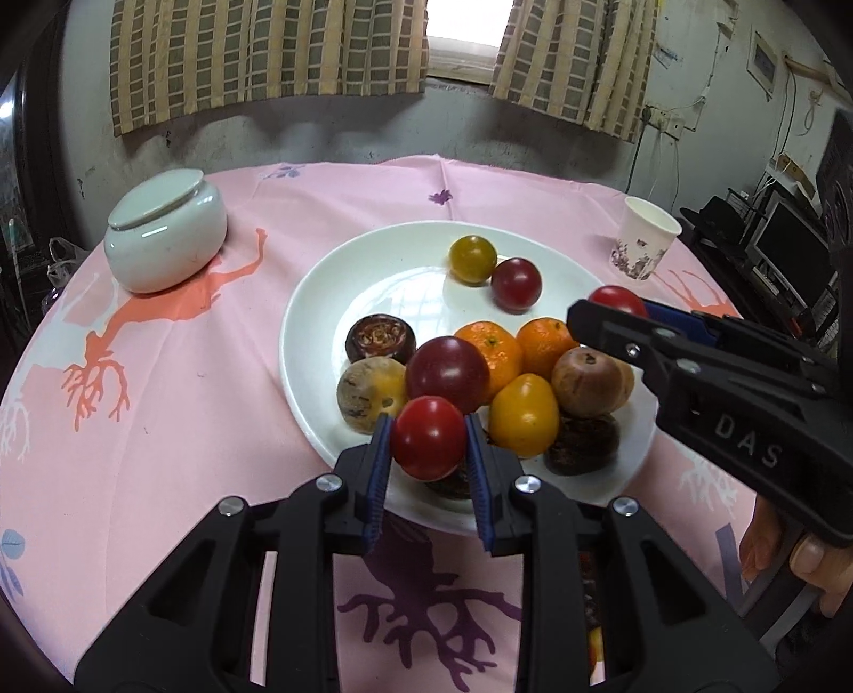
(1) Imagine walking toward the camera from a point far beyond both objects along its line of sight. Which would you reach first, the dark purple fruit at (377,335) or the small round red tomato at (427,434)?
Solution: the dark purple fruit
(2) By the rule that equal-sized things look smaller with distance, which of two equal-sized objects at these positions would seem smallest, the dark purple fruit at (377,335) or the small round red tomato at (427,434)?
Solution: the dark purple fruit
